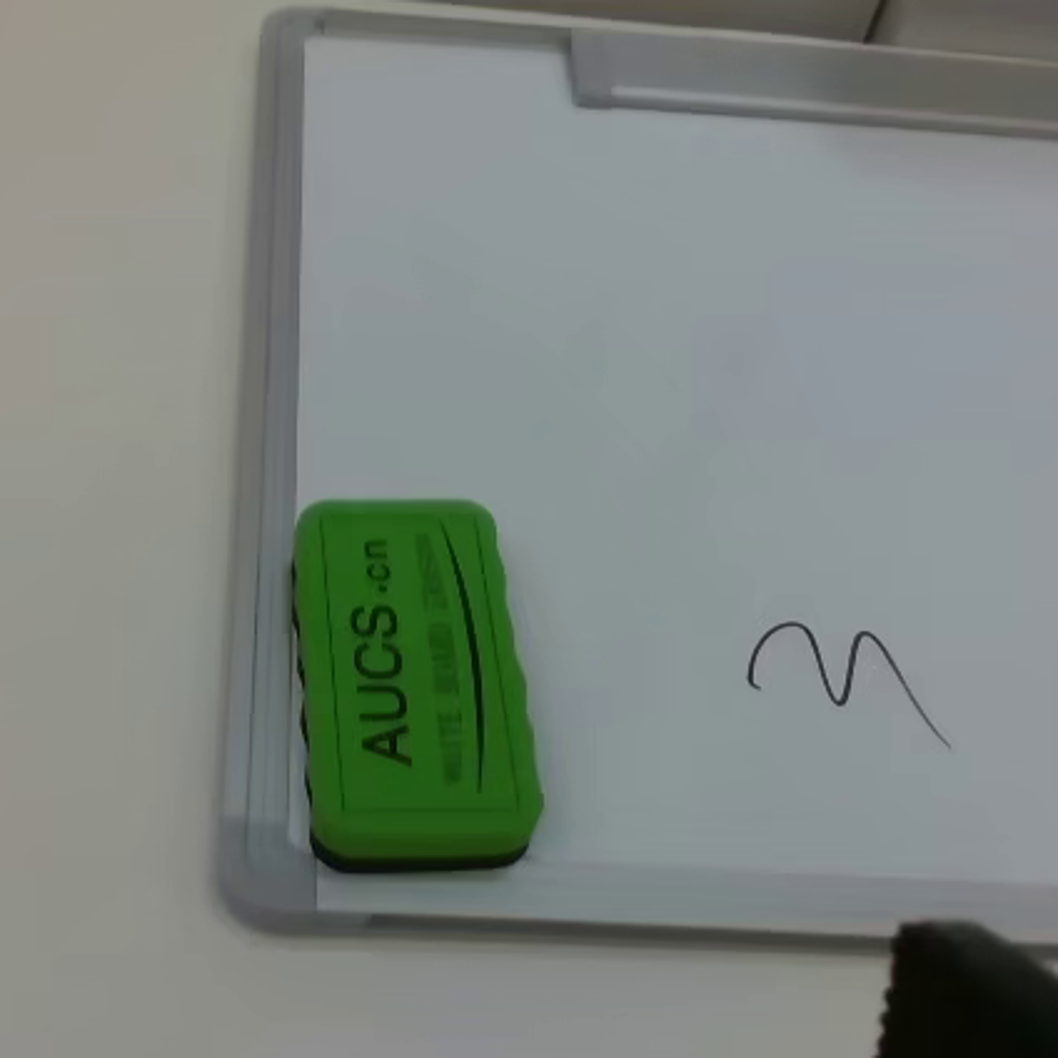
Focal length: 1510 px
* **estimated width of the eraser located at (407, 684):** 6 centimeters.
